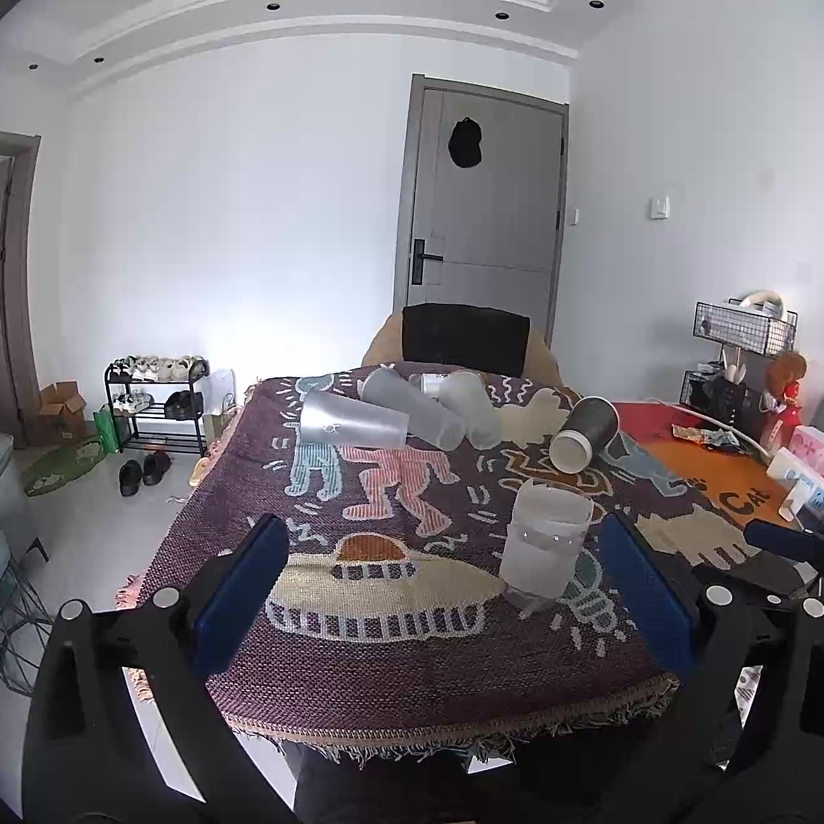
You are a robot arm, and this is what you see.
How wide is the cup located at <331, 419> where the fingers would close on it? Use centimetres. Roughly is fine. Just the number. 7
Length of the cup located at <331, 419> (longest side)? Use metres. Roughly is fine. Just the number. 0.16
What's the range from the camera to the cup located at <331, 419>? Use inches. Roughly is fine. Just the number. 21
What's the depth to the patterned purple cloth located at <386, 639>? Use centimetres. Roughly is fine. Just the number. 27
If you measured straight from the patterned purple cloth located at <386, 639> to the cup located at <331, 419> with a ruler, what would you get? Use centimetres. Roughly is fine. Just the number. 34
